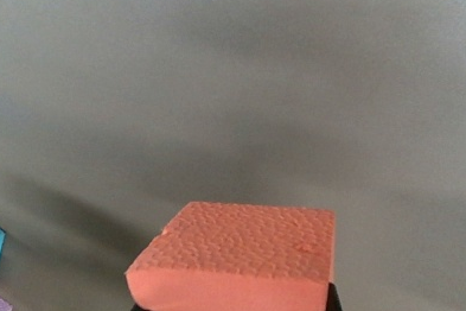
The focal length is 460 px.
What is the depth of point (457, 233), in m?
0.287
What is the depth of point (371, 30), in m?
0.275
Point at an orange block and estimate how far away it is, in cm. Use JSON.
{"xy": [235, 277], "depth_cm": 12.6}
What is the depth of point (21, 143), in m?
0.377
